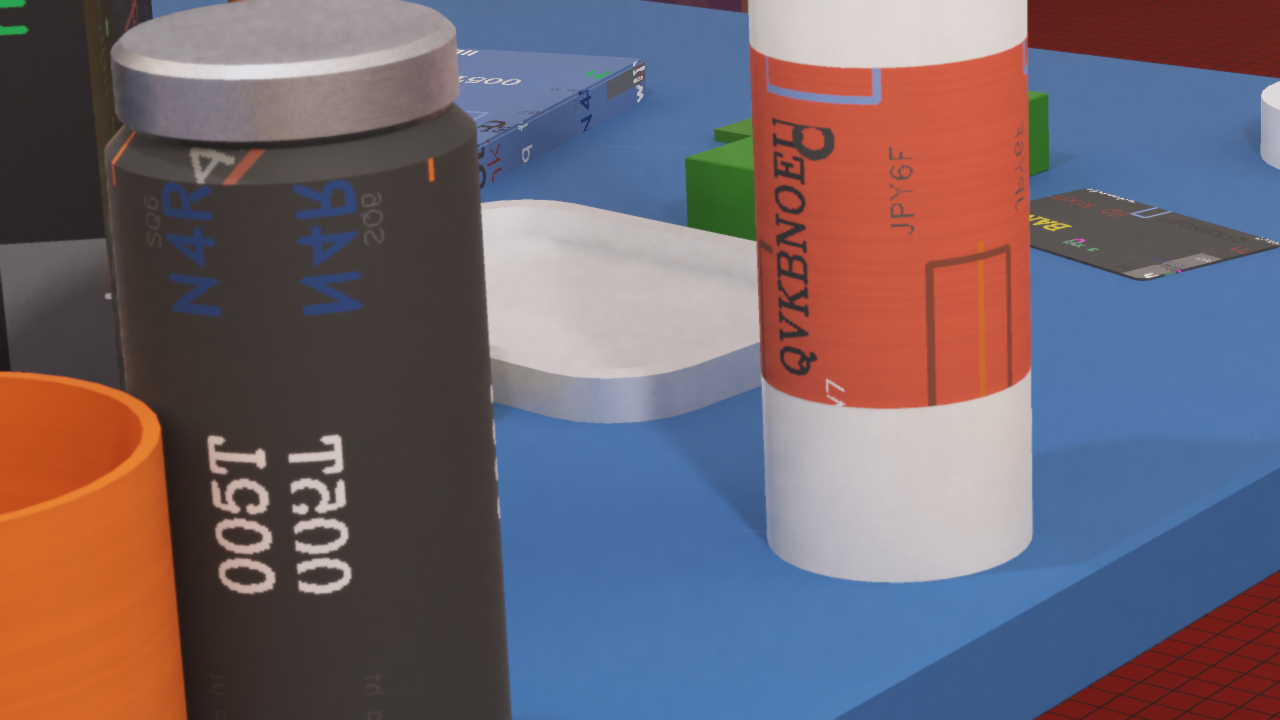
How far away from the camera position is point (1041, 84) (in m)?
1.206

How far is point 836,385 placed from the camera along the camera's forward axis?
2.467ft

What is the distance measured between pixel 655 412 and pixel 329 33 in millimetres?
269

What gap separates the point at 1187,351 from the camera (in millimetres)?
910

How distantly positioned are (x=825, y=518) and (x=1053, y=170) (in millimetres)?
355

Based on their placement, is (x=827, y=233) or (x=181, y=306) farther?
(x=827, y=233)

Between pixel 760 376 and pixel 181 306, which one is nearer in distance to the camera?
pixel 181 306

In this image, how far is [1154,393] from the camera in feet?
2.882

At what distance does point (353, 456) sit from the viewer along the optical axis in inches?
24.37

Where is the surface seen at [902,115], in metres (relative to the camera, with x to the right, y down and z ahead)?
(0.055, -0.051, 0.730)

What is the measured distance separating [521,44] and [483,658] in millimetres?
680

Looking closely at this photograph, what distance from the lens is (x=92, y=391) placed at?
63.8 centimetres

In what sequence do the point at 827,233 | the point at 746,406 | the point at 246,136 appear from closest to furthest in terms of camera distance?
the point at 246,136
the point at 827,233
the point at 746,406

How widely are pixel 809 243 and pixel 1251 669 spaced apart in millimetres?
1683

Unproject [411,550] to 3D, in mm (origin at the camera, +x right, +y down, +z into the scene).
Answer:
(-41, 34, 629)

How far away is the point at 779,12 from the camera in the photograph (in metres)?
0.736

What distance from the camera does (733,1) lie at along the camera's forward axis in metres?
4.341

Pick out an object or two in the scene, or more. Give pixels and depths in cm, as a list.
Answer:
- jar (314, 356): 61.2 cm
